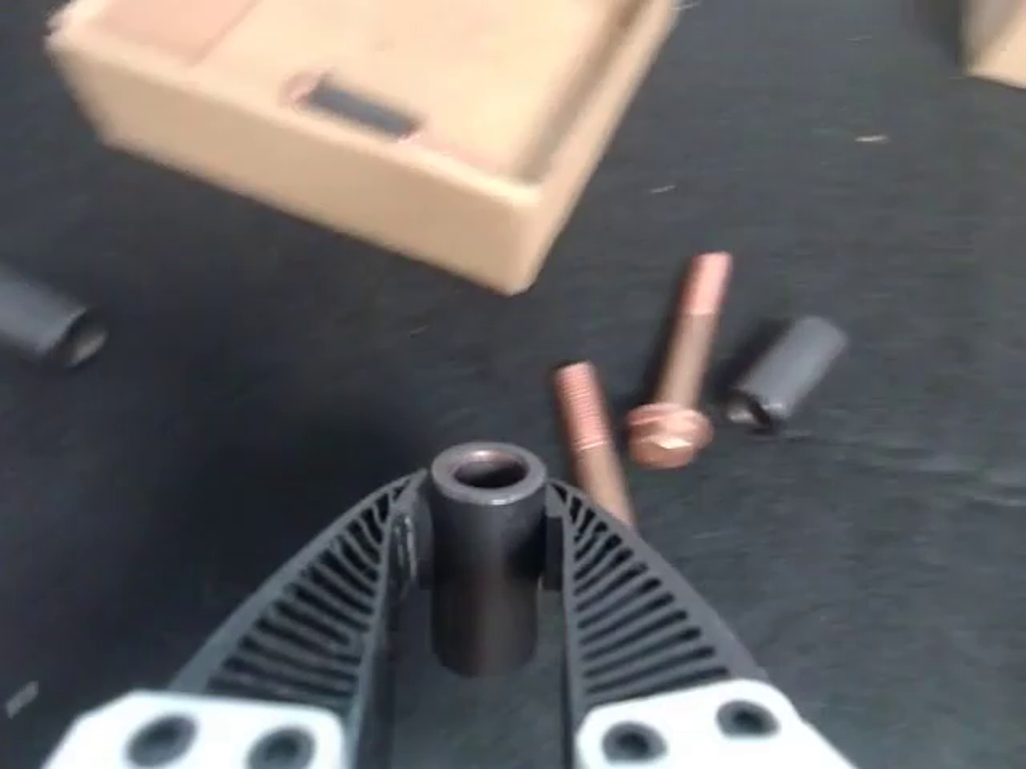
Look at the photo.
To bring the loose sleeve at (786, 369) to the black sleeve at (484, 561), is the motion to the right or to the left in the image?
left
On the screen, to get to the loose sleeve at (786, 369), which vertical direction does the black sleeve at (484, 561) need to take?
up
hey, quick one: if someone slid the black sleeve at (484, 561) over to the loose sleeve at (786, 369), would it be getting closer to the camera or farther from it?
farther
Please say whether the loose sleeve at (786, 369) is too wide for gripper fingers that open to 0.037 m.
no
